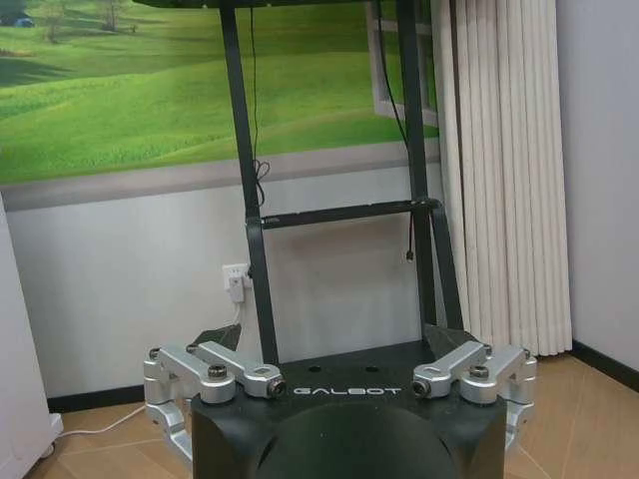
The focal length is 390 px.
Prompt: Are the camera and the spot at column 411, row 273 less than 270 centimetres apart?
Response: yep

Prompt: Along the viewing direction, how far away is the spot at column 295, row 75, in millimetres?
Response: The depth is 1238 millimetres.

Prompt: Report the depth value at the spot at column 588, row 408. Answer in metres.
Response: Roughly 1.049 metres.

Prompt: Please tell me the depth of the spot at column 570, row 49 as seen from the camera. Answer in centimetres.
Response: Around 116.7 centimetres.

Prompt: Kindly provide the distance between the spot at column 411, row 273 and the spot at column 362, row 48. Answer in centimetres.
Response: That's roughly 76.8 centimetres.

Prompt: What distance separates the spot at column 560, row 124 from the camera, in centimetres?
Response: 122.6 centimetres from the camera.

